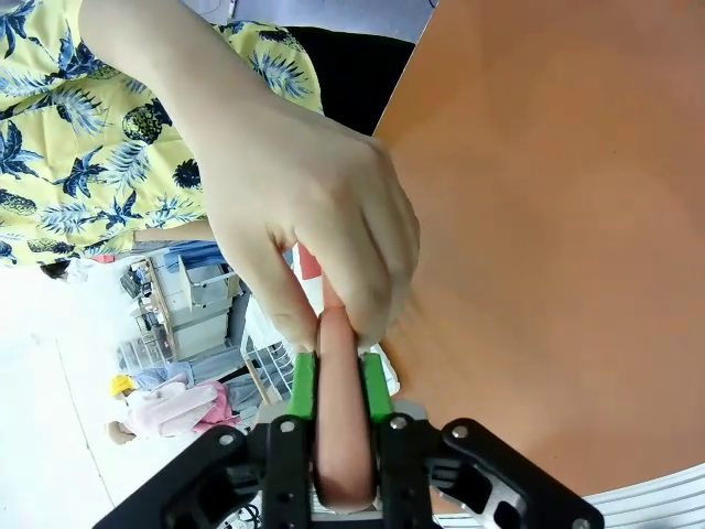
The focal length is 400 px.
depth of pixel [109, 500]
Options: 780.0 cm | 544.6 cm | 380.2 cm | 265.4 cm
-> 380.2 cm
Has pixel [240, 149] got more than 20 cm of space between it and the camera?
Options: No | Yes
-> Yes
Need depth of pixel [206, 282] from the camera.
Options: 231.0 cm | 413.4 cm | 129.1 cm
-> 413.4 cm
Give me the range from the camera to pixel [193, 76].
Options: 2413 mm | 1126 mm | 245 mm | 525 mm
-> 245 mm
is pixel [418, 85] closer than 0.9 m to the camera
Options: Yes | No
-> Yes
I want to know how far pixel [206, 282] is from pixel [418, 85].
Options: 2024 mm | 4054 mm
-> 4054 mm
